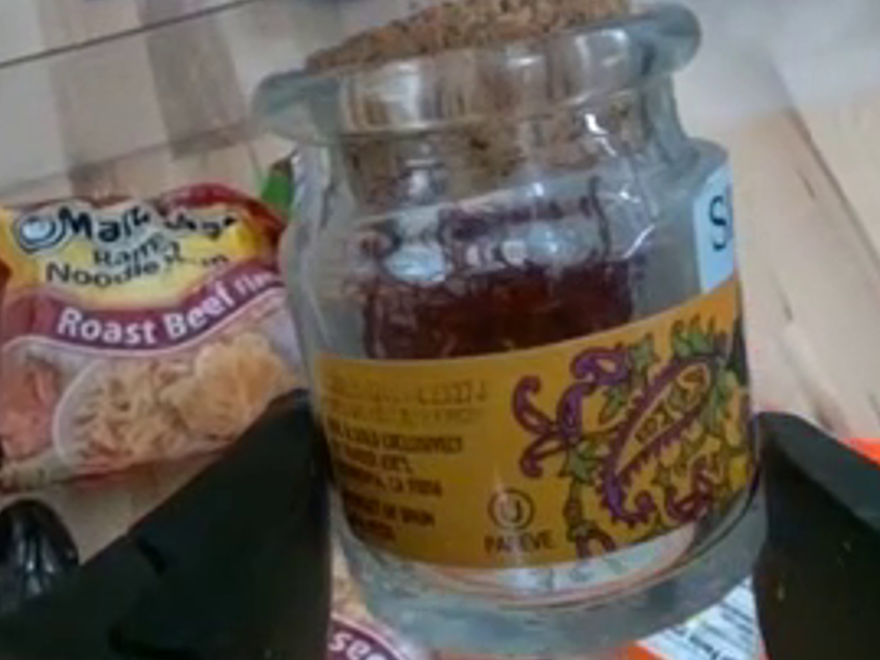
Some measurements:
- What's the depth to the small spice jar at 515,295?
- About 3.3 in from the camera.
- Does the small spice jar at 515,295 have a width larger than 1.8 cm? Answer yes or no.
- yes
